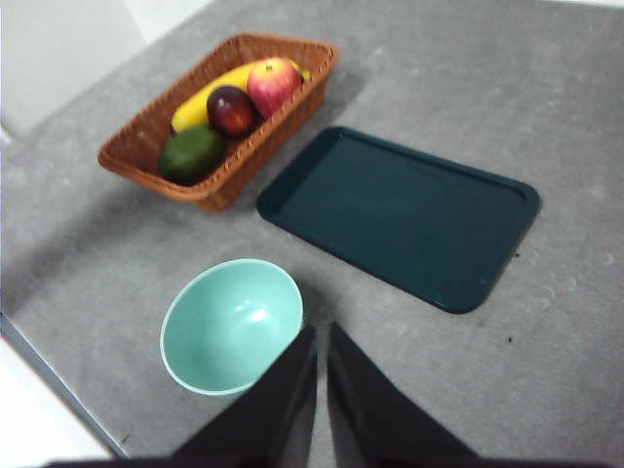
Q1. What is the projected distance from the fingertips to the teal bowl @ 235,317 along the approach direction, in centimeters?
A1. 25.1 cm

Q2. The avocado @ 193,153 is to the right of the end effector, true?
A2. nope

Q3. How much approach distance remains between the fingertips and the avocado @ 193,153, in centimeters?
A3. 40.7 cm

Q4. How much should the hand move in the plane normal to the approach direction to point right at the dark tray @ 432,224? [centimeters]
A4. right: 11.2 cm and down: 7.9 cm

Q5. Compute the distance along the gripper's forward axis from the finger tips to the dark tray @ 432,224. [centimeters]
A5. 30.6 cm

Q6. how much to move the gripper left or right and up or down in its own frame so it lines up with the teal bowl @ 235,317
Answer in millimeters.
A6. left: 79 mm and down: 151 mm

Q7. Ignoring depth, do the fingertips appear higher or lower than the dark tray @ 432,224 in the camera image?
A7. lower

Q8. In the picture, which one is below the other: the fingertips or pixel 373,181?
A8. the fingertips

